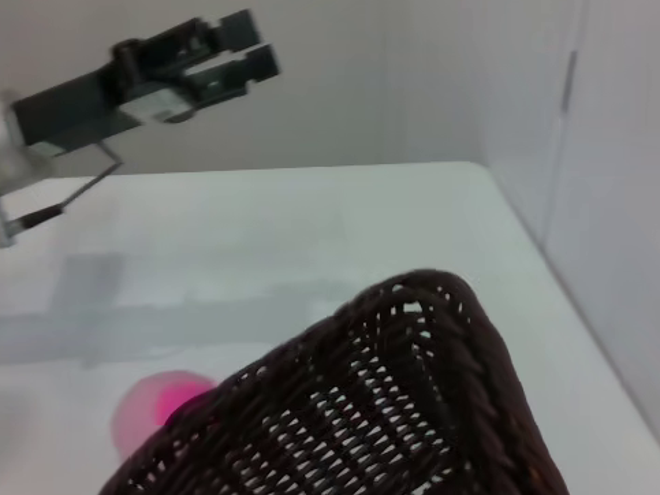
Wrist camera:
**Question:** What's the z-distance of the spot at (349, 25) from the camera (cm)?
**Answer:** About 114 cm

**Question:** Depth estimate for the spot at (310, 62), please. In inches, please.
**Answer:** About 46 in

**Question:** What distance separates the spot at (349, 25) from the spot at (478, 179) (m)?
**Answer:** About 0.39 m

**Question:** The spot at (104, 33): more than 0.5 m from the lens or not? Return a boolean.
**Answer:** True

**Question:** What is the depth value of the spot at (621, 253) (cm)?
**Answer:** About 56 cm

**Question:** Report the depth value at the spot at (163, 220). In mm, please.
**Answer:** About 792 mm

